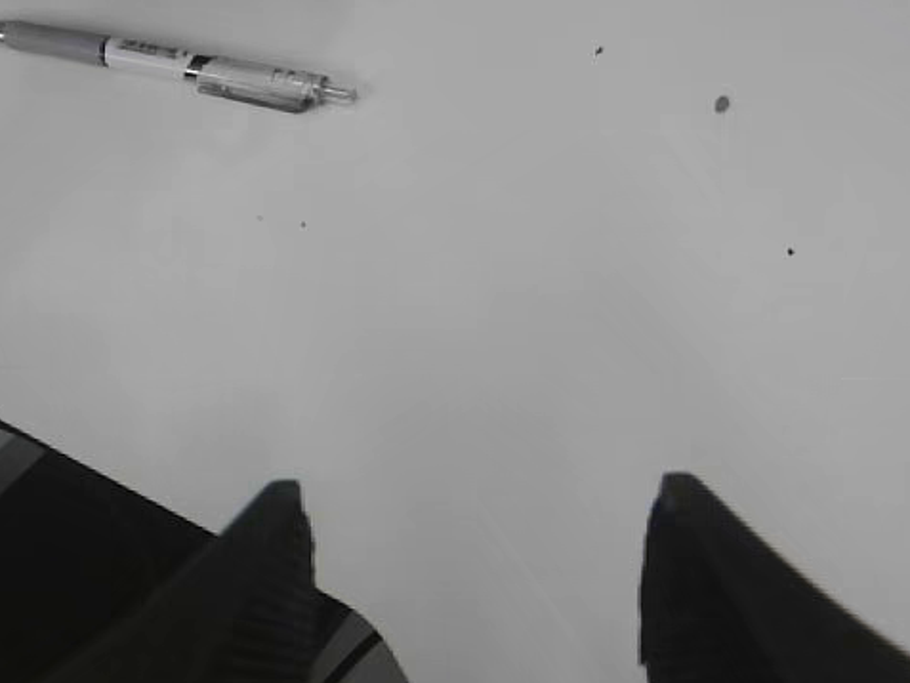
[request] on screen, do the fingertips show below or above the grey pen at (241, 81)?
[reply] Below.
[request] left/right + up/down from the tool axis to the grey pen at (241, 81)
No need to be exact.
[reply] Left by 8 centimetres / up by 0 centimetres.
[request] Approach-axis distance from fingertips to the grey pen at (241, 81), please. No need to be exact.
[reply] 26 centimetres.
